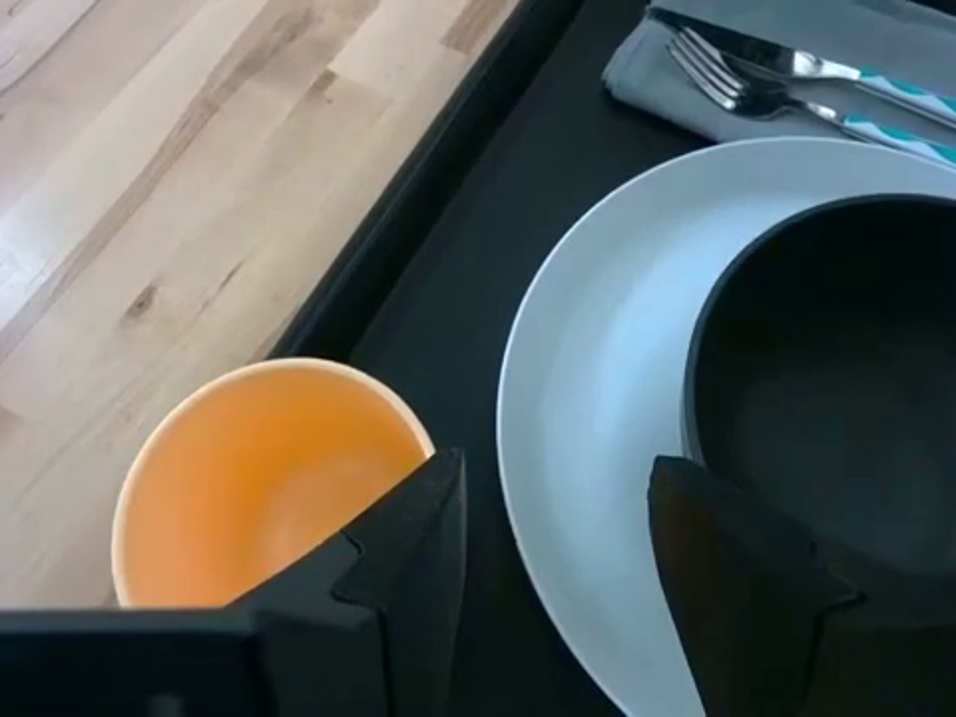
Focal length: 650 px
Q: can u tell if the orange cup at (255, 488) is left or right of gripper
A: The answer is left.
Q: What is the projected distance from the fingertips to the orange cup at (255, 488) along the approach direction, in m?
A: 0.113 meters along the approach axis.
